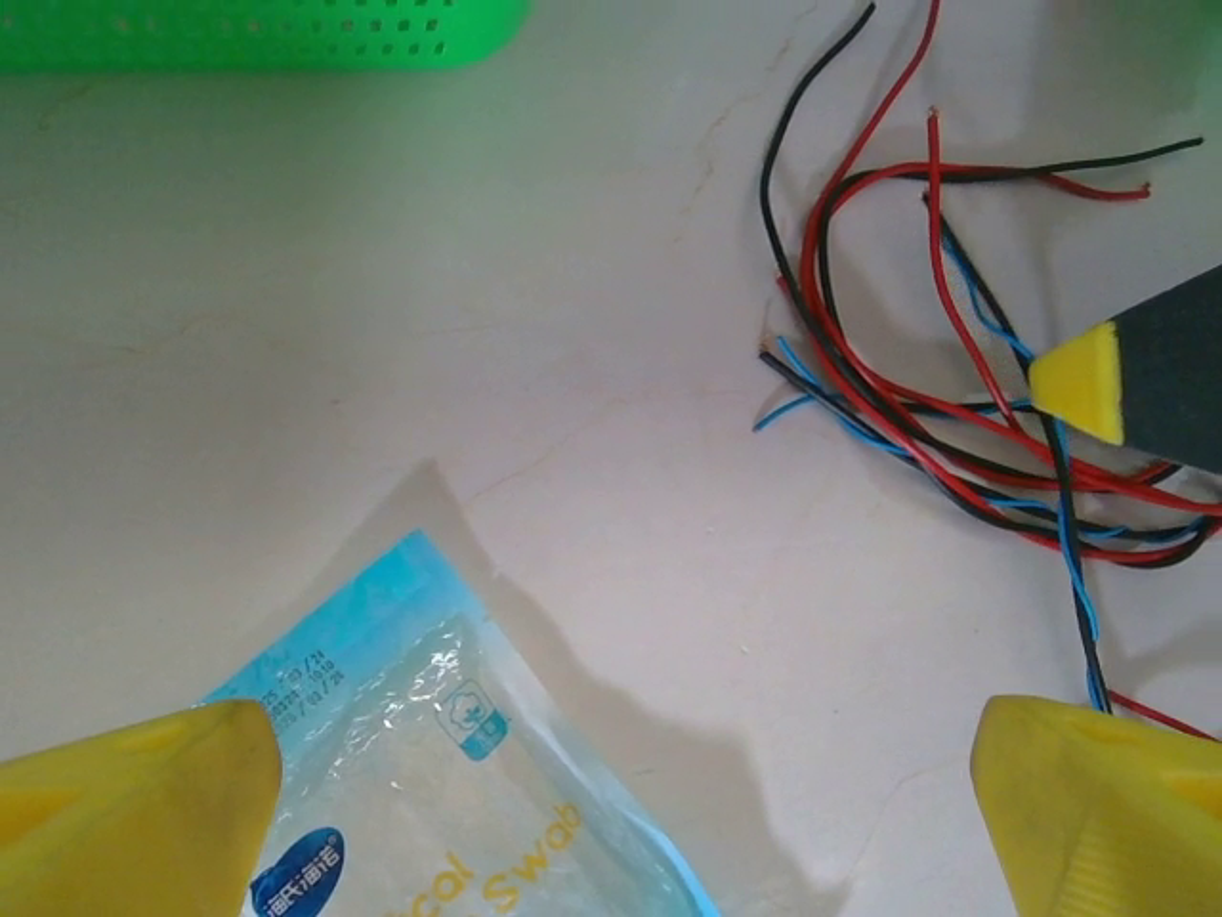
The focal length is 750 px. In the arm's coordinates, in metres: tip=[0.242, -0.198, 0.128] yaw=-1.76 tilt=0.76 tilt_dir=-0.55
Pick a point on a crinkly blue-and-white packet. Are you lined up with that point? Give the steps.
Crinkly blue-and-white packet: pixel (443, 797)
Where the gripper would land if it went straight down: (494, 694)
Error right in the image ≈ -0.013 m
Error up in the image ≈ -0.025 m
Image right, in the arm's axes = (cos(yaw), sin(yaw)) = (cos(-1.76), sin(-1.76)) = (-0.188, -0.982)
Image up, in the arm's axes = (-sin(yaw), cos(yaw)) = (0.982, -0.188)
Move = error right × image right + error up × image up = -0.013 × (-0.188, -0.982) + (-0.025) × (0.982, -0.188) = (-0.022, 0.017) m
Target = tip + move = (0.242, -0.198) + (-0.022, 0.017) = (0.220, -0.181) m
Length of the move = √((-0.022)² + 0.017²) = 0.028 m
Lined up (within 0.02 m)? 0.028 ≥ 0.02, so no
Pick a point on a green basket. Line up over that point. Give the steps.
Green basket: pixel (44, 33)
Where the gripper would land if it went straight down: (494, 694)
Error right in the image ≈ -0.113 m
Error up in the image ≈ 0.148 m
Image right, in the arm's axes = (cos(yaw), sin(yaw)) = (cos(-1.76), sin(-1.76)) = (-0.188, -0.982)
Image up, in the arm's axes = (-sin(yaw), cos(yaw)) = (0.982, -0.188)
Move = error right × image right + error up × image up = -0.113 × (-0.188, -0.982) + 0.148 × (0.982, -0.188) = (0.167, 0.083) m
Target = tip + move = (0.242, -0.198) + (0.167, 0.083) = (0.409, -0.115) m
Length of the move = √(0.167² + 0.083²) = 0.186 m
Lined up before the move (within 0.02 m)? 0.186 ≥ 0.02, so no
